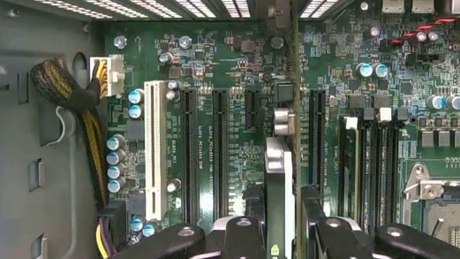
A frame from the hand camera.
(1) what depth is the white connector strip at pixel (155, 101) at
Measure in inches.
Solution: 8.4 in from the camera.
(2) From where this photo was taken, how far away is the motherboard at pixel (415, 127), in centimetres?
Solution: Close to 22.4 cm.
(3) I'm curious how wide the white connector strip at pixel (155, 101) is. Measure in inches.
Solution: About 0.5 in across.
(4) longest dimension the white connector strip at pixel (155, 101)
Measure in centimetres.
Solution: 8.5 cm end to end.
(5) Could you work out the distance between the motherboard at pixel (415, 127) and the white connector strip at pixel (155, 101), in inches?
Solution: My estimate is 6.5 in.
